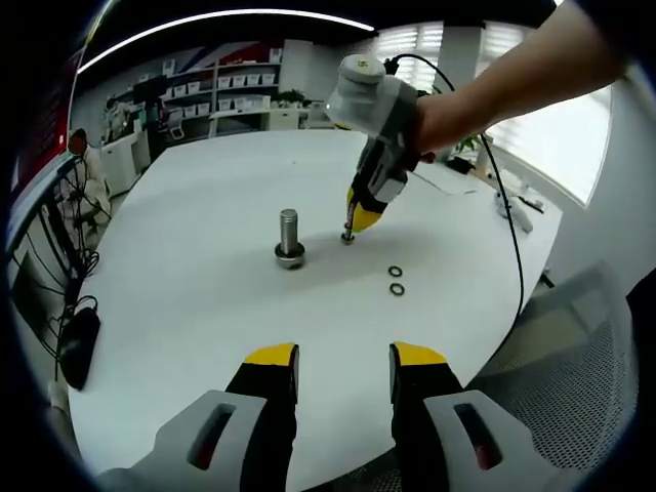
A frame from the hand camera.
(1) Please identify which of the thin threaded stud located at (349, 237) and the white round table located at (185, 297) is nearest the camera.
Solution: The white round table.
